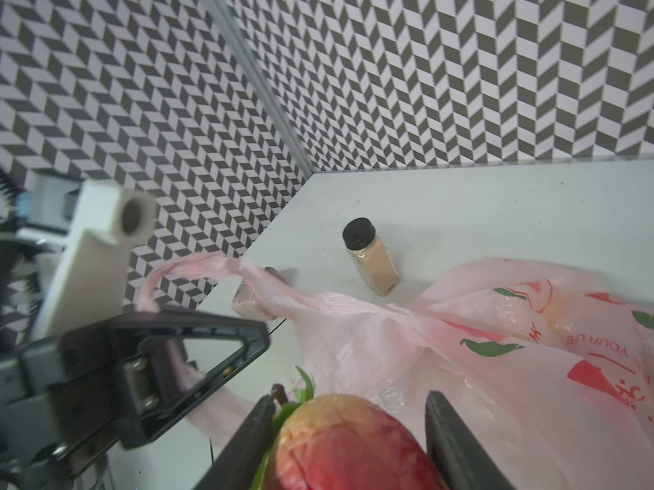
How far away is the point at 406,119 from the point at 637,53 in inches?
11.26

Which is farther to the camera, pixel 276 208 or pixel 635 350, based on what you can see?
pixel 276 208

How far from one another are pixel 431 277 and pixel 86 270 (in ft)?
1.145

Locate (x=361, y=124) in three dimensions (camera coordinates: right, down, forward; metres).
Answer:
(0.075, -0.234, 0.576)

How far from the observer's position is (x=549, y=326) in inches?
10.13

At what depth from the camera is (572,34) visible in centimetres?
31.4

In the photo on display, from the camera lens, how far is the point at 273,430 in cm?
8.6

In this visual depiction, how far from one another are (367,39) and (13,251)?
49.2cm

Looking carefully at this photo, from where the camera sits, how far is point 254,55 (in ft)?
2.052

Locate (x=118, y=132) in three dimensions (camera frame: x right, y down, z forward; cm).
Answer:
(-39.9, -20.2, 55.2)

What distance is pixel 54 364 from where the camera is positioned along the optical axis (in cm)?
12.4

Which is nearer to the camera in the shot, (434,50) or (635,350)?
(635,350)

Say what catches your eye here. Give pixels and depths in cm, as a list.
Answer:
- fake fruit (348, 449): 7.1 cm

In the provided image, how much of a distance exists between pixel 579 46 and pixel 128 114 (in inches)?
28.44

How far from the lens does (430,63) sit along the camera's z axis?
1.372 ft

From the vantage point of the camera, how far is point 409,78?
452 mm

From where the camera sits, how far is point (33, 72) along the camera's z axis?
1.543 feet

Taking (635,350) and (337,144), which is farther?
(337,144)
